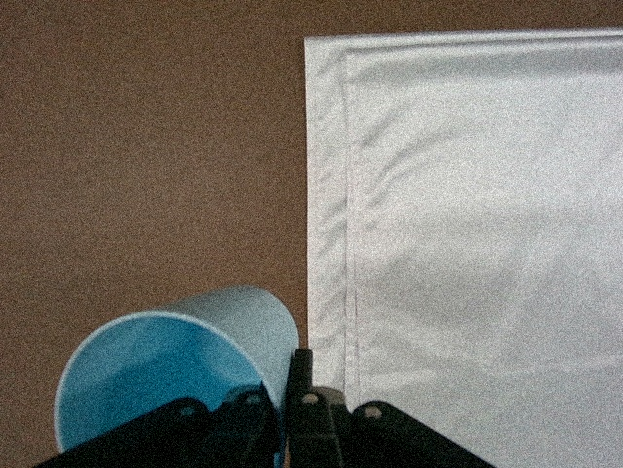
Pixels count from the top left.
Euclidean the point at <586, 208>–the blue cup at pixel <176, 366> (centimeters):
44
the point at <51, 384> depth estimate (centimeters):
44
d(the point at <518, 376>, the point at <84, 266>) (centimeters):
51
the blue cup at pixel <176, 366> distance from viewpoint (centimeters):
19
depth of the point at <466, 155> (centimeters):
41
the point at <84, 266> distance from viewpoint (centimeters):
43
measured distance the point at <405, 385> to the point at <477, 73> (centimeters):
35
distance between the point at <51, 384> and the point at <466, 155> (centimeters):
54
